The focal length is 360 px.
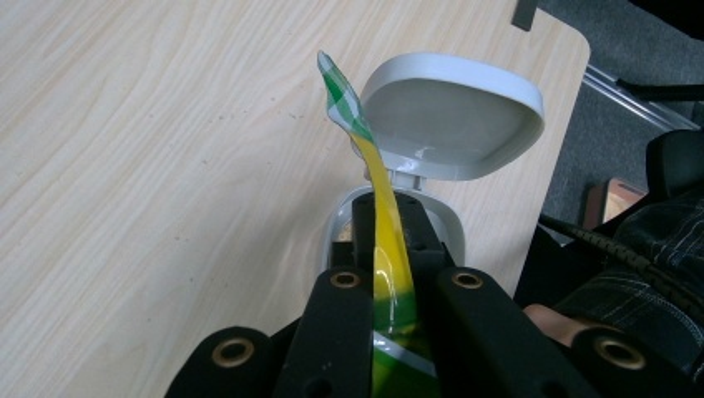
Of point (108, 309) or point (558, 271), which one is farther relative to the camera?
point (558, 271)

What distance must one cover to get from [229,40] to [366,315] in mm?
316

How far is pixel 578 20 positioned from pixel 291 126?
1441 millimetres

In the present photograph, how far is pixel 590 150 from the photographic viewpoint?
1172 mm

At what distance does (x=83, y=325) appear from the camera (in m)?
0.24

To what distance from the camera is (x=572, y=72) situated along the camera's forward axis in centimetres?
37.7

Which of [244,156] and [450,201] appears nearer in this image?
[244,156]

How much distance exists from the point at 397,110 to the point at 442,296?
101mm

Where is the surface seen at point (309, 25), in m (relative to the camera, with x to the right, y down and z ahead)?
(-0.040, -0.161, 0.333)

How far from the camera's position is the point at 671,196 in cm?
33.6

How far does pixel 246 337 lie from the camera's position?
2.46 inches

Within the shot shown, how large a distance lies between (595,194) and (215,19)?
1177 mm

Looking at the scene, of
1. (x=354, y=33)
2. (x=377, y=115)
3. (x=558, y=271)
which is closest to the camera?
(x=377, y=115)

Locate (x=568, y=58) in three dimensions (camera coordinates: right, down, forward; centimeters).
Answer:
(23.0, -15.0, 38.1)

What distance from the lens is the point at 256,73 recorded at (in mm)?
310

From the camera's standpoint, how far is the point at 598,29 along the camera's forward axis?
130.2 cm

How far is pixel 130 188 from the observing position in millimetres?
267
